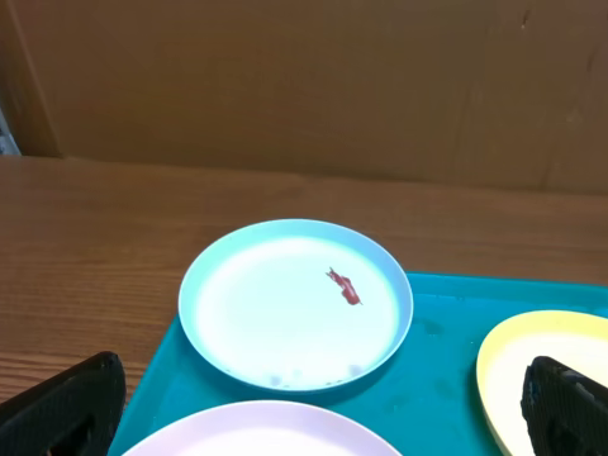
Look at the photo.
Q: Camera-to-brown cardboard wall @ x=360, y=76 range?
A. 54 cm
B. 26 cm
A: A
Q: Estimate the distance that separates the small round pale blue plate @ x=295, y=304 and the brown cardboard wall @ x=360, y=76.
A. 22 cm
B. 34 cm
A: B
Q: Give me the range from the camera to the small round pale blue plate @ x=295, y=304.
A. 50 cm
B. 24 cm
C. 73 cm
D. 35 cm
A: D
